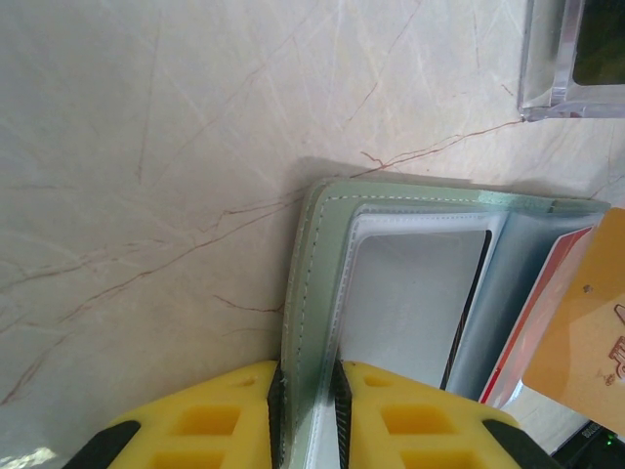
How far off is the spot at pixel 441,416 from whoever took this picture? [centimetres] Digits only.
6.5

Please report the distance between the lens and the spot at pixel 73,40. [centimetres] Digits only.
4.8

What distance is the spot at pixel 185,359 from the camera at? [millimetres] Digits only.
76

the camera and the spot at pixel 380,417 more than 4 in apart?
nope

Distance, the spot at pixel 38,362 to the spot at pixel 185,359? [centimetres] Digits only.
2.5

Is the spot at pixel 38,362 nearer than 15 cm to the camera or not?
yep

